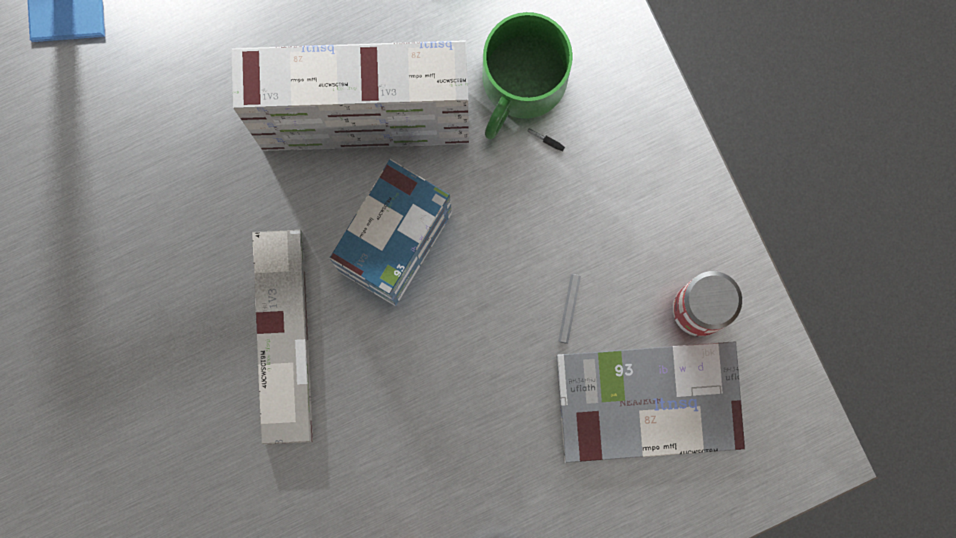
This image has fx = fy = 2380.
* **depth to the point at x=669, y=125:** 2.31m
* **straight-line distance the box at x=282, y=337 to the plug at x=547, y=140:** 0.32m
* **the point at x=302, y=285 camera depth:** 2.25m
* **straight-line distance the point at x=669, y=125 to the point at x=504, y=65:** 0.17m
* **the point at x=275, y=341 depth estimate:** 2.25m
